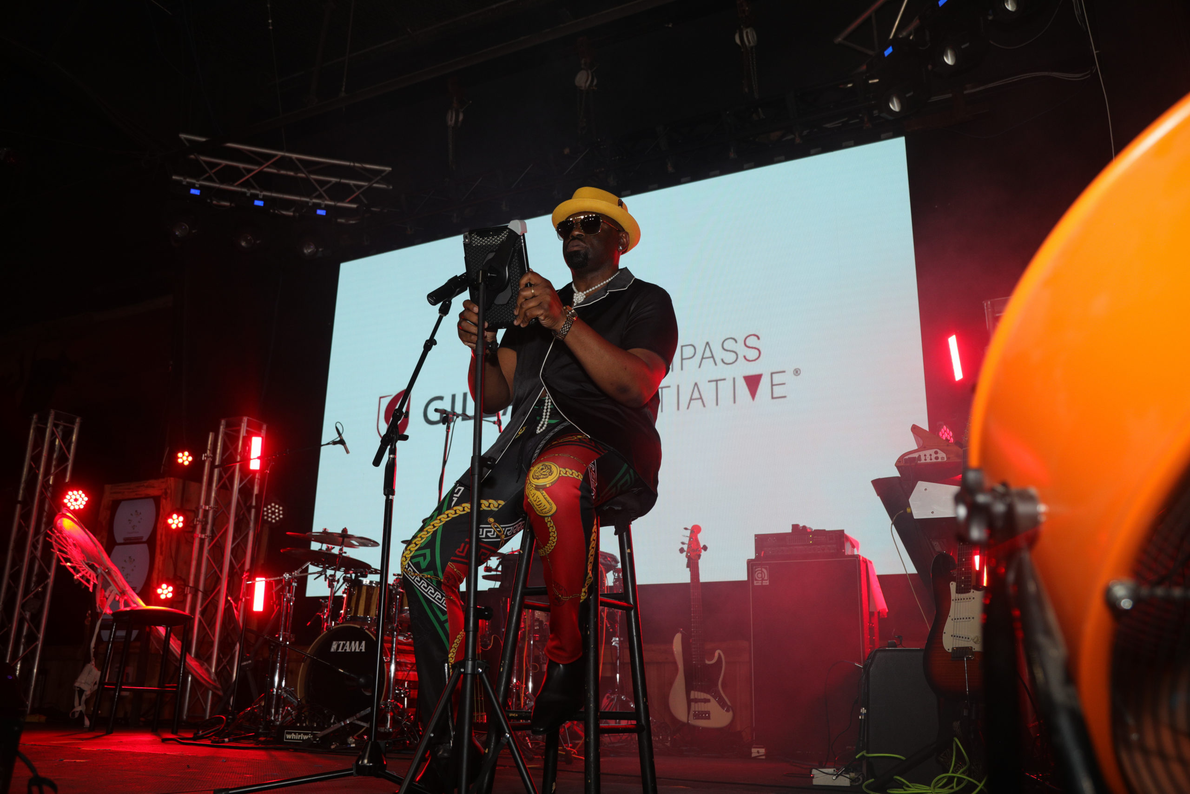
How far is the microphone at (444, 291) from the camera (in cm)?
179.8
